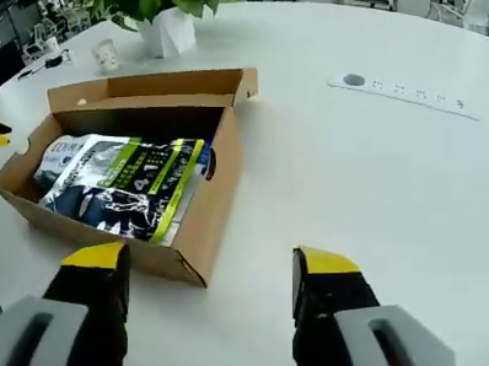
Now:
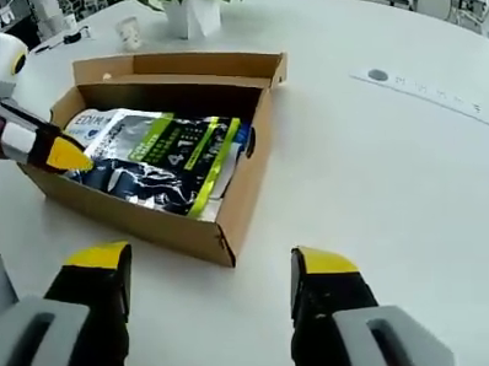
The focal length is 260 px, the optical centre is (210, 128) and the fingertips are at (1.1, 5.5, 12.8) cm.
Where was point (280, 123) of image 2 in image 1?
[251, 137]
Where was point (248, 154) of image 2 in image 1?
[209, 175]
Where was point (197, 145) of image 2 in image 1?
[162, 169]
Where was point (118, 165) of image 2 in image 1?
[88, 191]
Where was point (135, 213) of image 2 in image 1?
[104, 238]
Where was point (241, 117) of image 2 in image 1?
[205, 137]
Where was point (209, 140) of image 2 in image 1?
[174, 163]
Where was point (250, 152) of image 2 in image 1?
[210, 174]
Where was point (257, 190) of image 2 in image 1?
[227, 209]
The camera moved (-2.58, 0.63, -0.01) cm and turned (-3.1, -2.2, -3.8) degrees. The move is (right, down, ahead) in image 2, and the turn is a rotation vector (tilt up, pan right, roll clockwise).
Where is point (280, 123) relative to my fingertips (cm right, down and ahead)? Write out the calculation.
Same point in image 1: (251, 137)
Lens distortion: too large to triangulate
Depth by eye ≈ 34.2 cm
Right of the camera ≈ 9.5 cm
Down from the camera ≈ -0.6 cm
From the fingertips = (right, down, depth) - fingertips = (9.5, -0.6, 34.2) - (1.1, 5.5, 12.8) = (8.4, -6.1, 21.4) cm
If I closed now, would that point be between the fingertips? no
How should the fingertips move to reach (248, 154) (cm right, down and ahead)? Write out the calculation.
Same point in image 1: (209, 175)
Lens distortion: small
Without the rotation = (209, 175) rotated by (3.1, 2.2, 3.8) degrees = (216, 161)
Parallax in x = 216 - 248 = -32 px
Pixels from centre = 216 - 210 = 6 px
Depth = (focal length · move right - pixels from centre · move ahead) / parallax = (260 · (-2.58) - 6 · (-0.01)) / (-32) = (-670.8 - (-0.06)) / (-32) = -670.74 / (-32) = 21.0 cm
Right of the camera = (x - centre x) · depth / focal length = (248 - 210) · 21.0 / 260 = 3.1 cm
Down from the camera = (y - centre y) · depth / focal length = (154 - 128) · 21.0 / 260 = 2.1 cm
From the fingertips = (right, down, depth) - fingertips = (3.1, 2.1, 21.0) - (1.1, 5.5, 12.8) = (2.0, -3.4, 8.2) cm
If I closed now, would that point be between the fingertips? no
